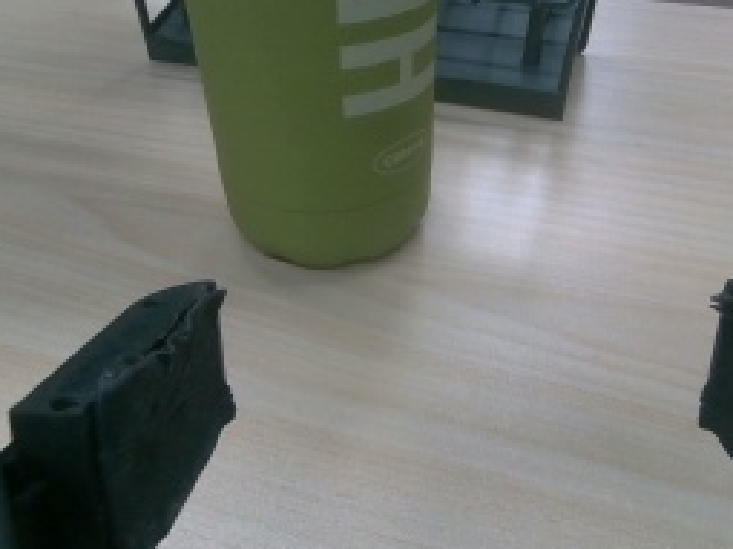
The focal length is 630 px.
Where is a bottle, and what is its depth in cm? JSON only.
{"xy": [323, 84], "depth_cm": 16.3}
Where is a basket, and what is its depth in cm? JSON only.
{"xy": [518, 61], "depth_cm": 29.7}
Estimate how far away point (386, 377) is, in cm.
16.8
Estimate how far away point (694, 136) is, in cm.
28.0
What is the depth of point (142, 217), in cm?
22.7
